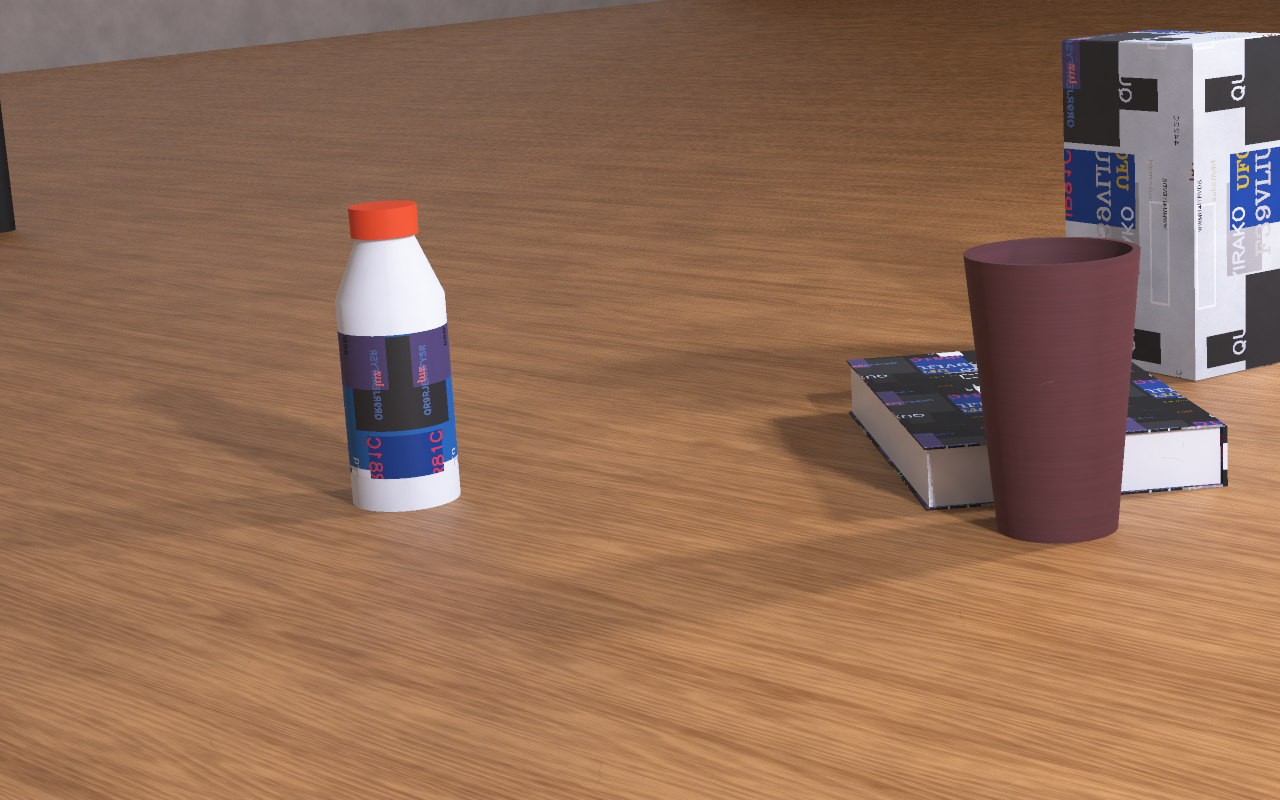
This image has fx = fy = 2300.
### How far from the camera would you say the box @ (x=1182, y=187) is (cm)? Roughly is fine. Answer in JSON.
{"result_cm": 116}

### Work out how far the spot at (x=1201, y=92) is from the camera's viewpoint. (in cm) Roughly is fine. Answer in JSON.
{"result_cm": 114}

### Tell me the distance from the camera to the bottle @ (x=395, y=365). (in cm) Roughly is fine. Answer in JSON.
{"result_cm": 100}

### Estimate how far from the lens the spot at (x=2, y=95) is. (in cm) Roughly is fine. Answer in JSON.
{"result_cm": 371}

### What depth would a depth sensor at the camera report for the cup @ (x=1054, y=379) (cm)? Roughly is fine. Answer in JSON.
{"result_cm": 89}

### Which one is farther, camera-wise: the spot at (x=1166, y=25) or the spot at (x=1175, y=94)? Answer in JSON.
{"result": "spot at (x=1166, y=25)"}

